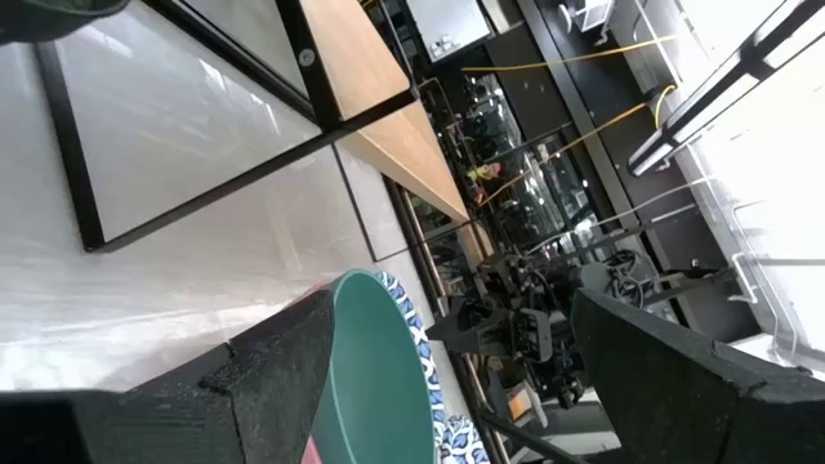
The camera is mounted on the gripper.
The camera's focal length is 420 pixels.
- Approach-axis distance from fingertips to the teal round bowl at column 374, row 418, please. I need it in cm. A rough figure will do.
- Approx. 13 centimeters.
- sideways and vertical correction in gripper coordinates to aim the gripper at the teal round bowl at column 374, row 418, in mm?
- 39 millimeters left and 157 millimeters down.
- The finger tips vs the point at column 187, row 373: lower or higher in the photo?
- Higher.
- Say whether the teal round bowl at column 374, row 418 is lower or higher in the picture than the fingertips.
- Lower.
